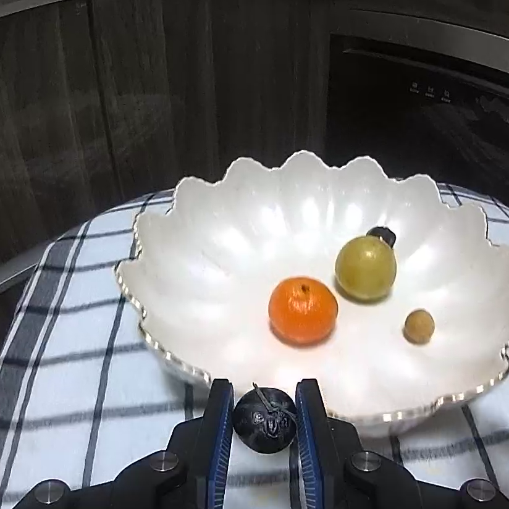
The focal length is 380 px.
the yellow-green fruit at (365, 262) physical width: 4.7 cm.
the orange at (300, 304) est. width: 4.6 cm.
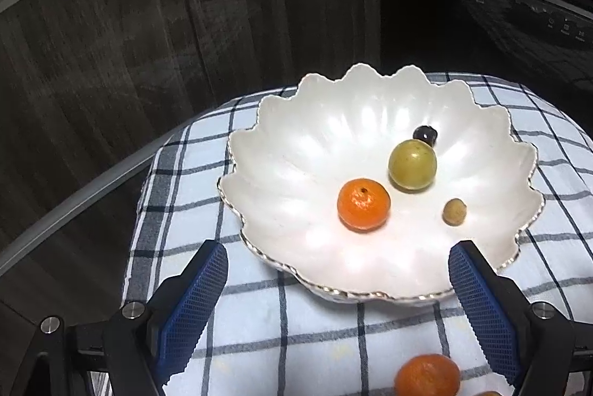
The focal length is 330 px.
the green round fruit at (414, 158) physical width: 4.6 cm.
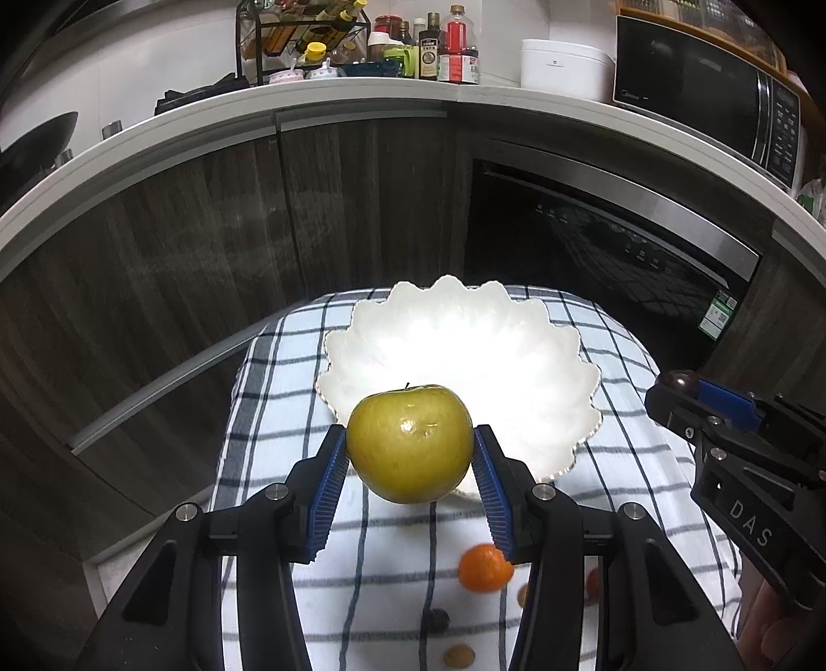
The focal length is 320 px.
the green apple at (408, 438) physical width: 4.4 cm.
